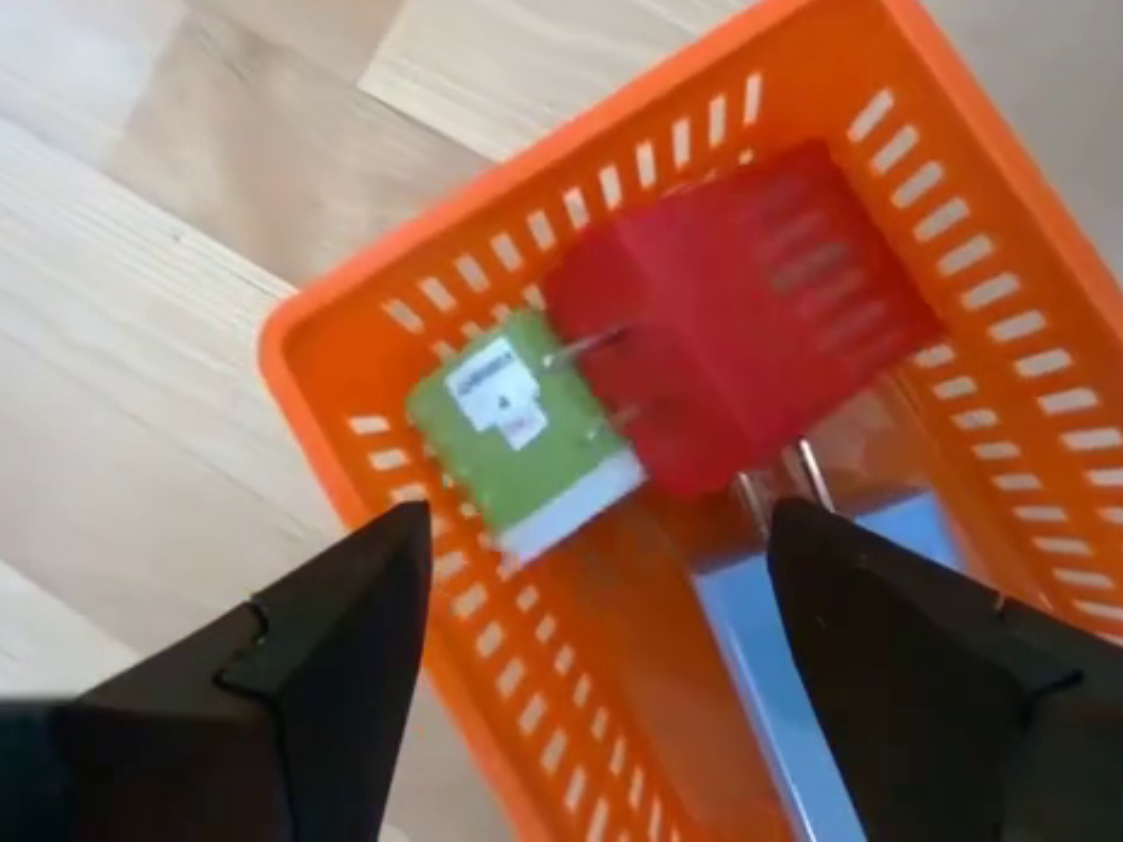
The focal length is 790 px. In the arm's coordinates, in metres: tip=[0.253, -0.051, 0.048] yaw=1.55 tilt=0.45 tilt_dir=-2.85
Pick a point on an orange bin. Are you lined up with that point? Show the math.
Orange bin: pixel (1024, 456)
Going straight down, the gripper lands at: (628, 505)
Error right in the picture ≈ 0.072 m
Error up in the picture ≈ 0.011 m
Picture right, in the arm's axes = (cos(yaw), sin(yaw)) = (cos(1.55), sin(1.55)) = (0.021, 1.000)
Picture up, in the arm's axes = (-sin(yaw), cos(yaw)) = (-1.000, 0.021)
Move = error right × picture right + error up × picture up = 0.072 × (0.021, 1.000) + 0.011 × (-1.000, 0.021) = (-0.009, 0.072) m
New position = tip + move = (0.253, -0.051) + (-0.009, 0.072) = (0.244, 0.021) m
Distance to move = √((-0.009)² + 0.072²) = 0.073 m
Lined up (within 0.02 m)? 0.073 ≥ 0.02, so no
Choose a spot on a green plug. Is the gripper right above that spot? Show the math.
Green plug: pixel (521, 431)
Going straight down, the gripper lands at: (628, 505)
Error right in the picture ≈ -0.017 m
Error up in the picture ≈ 0.015 m
Picture right, in the arm's axes = (cos(yaw), sin(yaw)) = (cos(1.55), sin(1.55)) = (0.021, 1.000)
Picture up, in the arm's axes = (-sin(yaw), cos(yaw)) = (-1.000, 0.021)
Move = error right × picture right + error up × picture up = -0.017 × (0.021, 1.000) + 0.015 × (-1.000, 0.021) = (-0.015, -0.017) m
New position = tip + move = (0.253, -0.051) + (-0.015, -0.017) = (0.238, -0.068) m
Distance to move = √((-0.015)² + (-0.017)²) = 0.023 m
Lined up (within 0.02 m)? 0.023 ≥ 0.02, so no
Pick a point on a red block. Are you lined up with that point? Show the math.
Red block: pixel (734, 335)
Going straight down, the gripper lands at: (628, 505)
Error right in the picture ≈ 0.018 m
Error up in the picture ≈ 0.031 m
Picture right, in the arm's axes = (cos(yaw), sin(yaw)) = (cos(1.55), sin(1.55)) = (0.021, 1.000)
Picture up, in the arm's axes = (-sin(yaw), cos(yaw)) = (-1.000, 0.021)
Move = error right × picture right + error up × picture up = 0.018 × (0.021, 1.000) + 0.031 × (-1.000, 0.021) = (-0.031, 0.019) m
New position = tip + move = (0.253, -0.051) + (-0.031, 0.019) = (0.222, -0.032) m
Distance to move = √((-0.031)² + 0.019²) = 0.036 m
Lined up (within 0.02 m)? 0.036 ≥ 0.02, so no
